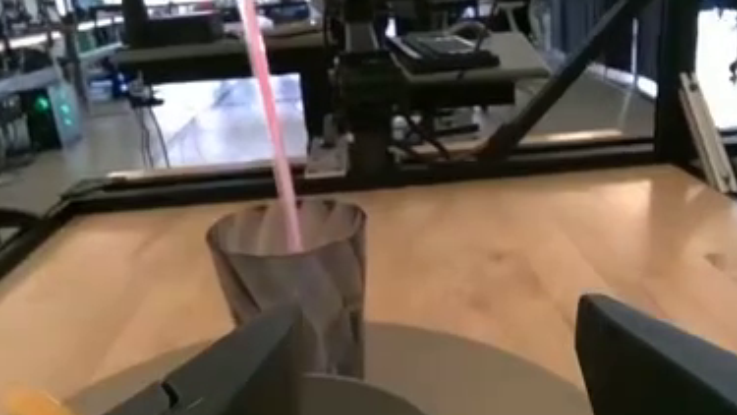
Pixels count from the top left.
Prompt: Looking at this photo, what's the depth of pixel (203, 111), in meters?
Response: 4.308

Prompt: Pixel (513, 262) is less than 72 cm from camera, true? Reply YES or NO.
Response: YES.

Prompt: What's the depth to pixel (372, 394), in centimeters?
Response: 30.2

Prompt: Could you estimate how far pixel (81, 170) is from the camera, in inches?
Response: 176.3

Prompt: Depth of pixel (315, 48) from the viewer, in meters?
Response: 1.112

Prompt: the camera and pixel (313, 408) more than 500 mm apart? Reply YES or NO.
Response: NO.

